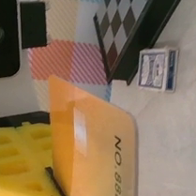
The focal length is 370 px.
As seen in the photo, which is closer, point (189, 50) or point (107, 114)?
point (107, 114)

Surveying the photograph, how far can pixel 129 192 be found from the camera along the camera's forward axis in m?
0.07

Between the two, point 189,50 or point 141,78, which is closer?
point 189,50

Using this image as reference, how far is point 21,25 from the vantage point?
174 millimetres

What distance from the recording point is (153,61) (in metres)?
0.58

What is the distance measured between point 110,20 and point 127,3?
0.08m

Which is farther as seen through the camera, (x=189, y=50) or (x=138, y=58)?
(x=138, y=58)

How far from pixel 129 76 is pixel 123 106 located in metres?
0.07

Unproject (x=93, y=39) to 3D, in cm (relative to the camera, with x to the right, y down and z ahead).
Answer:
(-1.0, -12.6, 81.4)

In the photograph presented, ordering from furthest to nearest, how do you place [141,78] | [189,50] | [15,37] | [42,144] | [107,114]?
[141,78] → [189,50] → [15,37] → [42,144] → [107,114]

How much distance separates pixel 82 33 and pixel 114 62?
0.547 feet

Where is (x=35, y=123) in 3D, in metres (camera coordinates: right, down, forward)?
(-0.027, 0.011, 0.162)

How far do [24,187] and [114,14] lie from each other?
0.60 meters

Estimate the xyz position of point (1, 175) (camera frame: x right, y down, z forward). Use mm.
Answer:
(-31, 25, 119)

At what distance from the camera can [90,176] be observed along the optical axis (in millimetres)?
85

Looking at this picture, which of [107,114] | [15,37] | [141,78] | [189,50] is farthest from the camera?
[141,78]

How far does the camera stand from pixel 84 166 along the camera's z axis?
0.289ft

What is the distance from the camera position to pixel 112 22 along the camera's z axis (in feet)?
2.27

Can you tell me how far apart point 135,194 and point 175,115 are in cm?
48.8

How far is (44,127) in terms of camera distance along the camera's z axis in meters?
0.16

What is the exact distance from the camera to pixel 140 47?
2.049ft

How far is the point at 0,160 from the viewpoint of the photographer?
0.416ft

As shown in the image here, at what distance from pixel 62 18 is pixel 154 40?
0.822ft
